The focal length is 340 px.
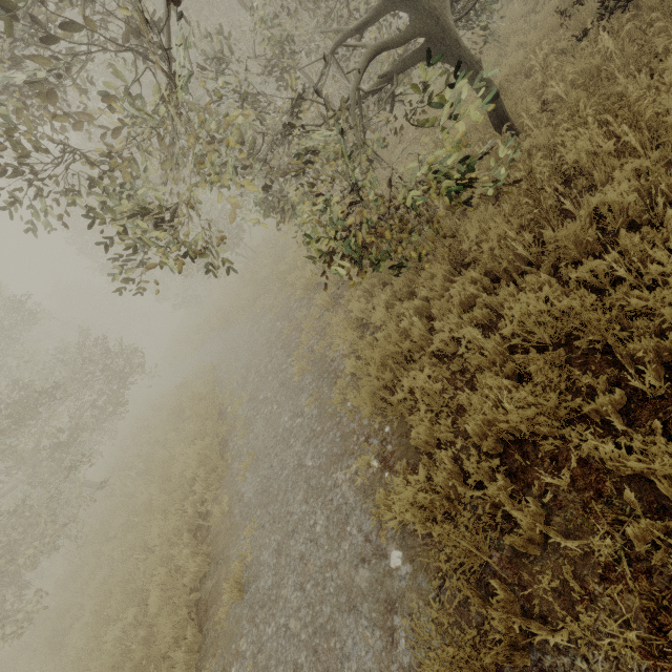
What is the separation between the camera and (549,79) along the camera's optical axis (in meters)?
5.31

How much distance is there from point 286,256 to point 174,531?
1008 cm

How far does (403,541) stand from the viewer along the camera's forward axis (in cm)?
330

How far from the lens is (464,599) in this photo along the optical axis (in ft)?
8.68

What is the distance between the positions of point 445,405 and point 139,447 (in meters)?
13.8

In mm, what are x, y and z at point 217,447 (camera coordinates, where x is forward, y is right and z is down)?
(8242, -2898, 2743)

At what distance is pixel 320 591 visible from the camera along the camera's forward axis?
370 centimetres

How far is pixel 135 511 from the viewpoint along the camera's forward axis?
31.1ft

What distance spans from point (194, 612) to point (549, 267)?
6.93m

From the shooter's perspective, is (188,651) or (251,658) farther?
(188,651)

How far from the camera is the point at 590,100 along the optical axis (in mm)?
4035

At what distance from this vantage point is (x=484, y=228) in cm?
427

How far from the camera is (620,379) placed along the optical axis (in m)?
2.69

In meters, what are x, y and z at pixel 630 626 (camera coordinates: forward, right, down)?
(1.95, 1.71, 1.69)

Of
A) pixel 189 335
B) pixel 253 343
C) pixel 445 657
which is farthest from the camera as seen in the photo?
pixel 189 335

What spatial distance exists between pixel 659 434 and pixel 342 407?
358 centimetres

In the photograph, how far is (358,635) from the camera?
3111 millimetres

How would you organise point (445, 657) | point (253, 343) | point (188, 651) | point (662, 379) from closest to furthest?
point (445, 657)
point (662, 379)
point (188, 651)
point (253, 343)

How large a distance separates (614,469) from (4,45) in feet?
22.9

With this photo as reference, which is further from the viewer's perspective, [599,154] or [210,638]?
[210,638]

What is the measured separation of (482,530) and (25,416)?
11575 millimetres

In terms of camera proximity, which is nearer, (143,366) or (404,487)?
(404,487)

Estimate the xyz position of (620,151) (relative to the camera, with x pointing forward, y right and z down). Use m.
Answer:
(3.65, 3.08, -2.00)
